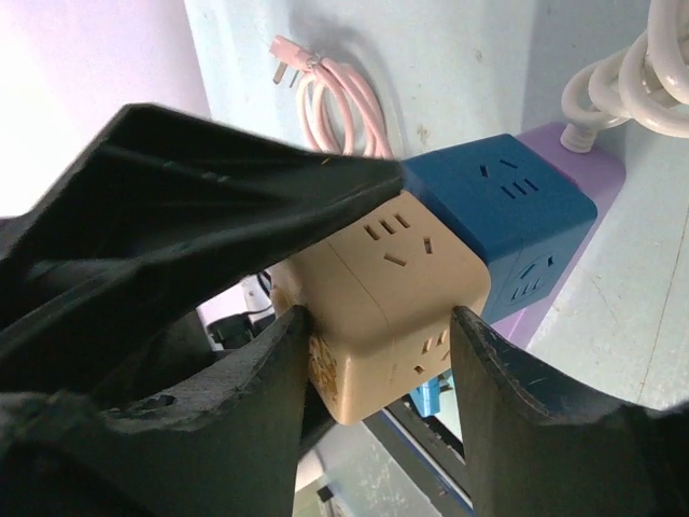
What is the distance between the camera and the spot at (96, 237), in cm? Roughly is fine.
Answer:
12 cm
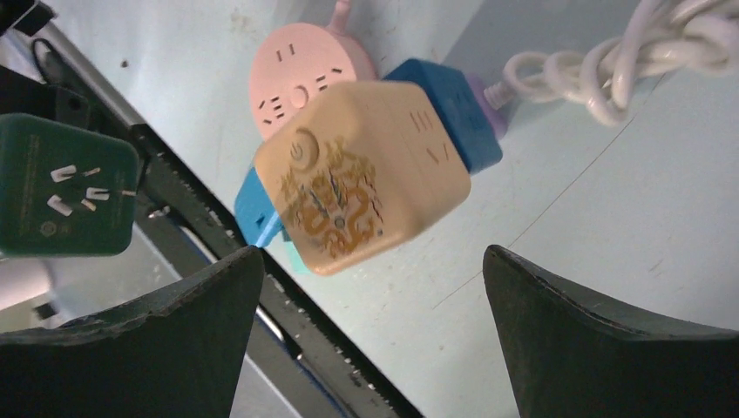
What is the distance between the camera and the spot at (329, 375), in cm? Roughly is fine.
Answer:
38 cm
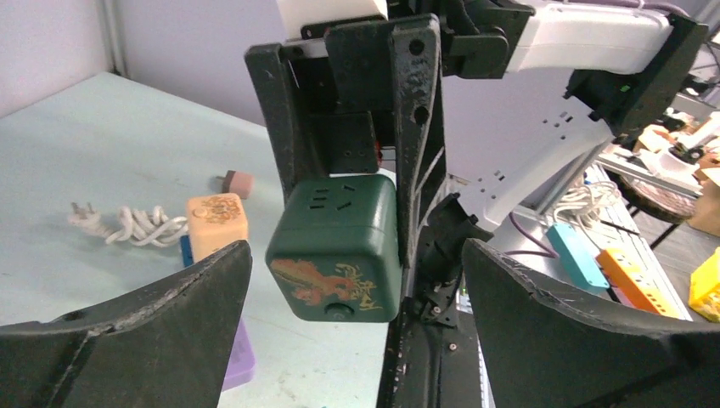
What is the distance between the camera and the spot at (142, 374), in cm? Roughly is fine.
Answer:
8 cm
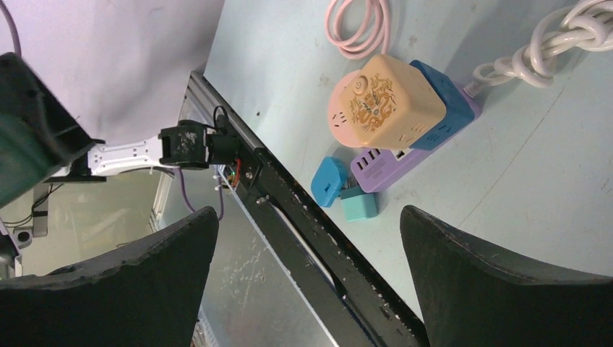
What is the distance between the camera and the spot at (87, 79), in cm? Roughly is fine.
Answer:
70 cm
